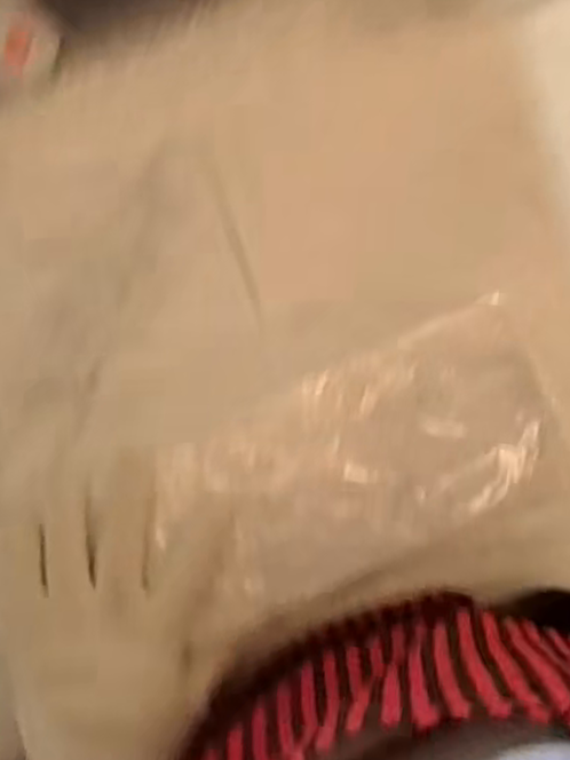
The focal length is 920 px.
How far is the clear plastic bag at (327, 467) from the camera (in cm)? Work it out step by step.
Edge pixels: (157, 549), (534, 369)
Physical size ~ 21.2 cm
Apparent size = sqrt((534 - 157)**2 + (549 - 369)**2) = 418 px
Distance from the camera = focal length * physical size / apparent size = 920 * 21.2 / 418 = 46.7 cm
